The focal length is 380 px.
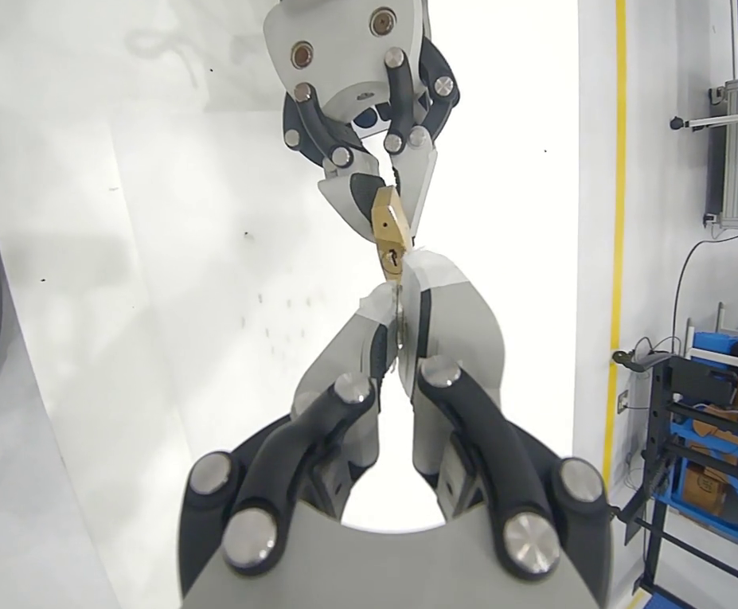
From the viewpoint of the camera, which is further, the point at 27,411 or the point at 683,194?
the point at 683,194

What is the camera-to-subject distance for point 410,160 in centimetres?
17.0

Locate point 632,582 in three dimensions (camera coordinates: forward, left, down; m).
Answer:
(2.650, -1.919, 2.030)

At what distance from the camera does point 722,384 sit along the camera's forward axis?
6.019ft

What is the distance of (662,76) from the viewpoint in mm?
2014

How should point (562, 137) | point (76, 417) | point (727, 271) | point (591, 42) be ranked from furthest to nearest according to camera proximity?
point (727, 271)
point (591, 42)
point (562, 137)
point (76, 417)

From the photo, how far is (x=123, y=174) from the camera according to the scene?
25.1 cm

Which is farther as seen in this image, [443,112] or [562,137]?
[562,137]

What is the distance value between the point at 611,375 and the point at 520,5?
2.177m

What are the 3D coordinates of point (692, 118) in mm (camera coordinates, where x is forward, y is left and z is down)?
(2266, -2118, -1209)

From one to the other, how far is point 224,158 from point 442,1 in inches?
10.46

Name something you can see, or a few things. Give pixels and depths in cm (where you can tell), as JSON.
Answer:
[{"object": "thin metal key", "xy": [400, 314]}, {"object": "small brass padlock", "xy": [389, 225], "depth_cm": 15.6}]

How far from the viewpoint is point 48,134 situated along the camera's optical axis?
0.748 feet

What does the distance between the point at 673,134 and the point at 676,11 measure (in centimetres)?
75.6

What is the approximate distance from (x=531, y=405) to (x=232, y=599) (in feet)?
1.764

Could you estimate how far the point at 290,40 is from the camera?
6.45 inches

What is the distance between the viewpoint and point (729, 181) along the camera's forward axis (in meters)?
2.399

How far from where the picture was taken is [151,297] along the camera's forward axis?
0.274 metres
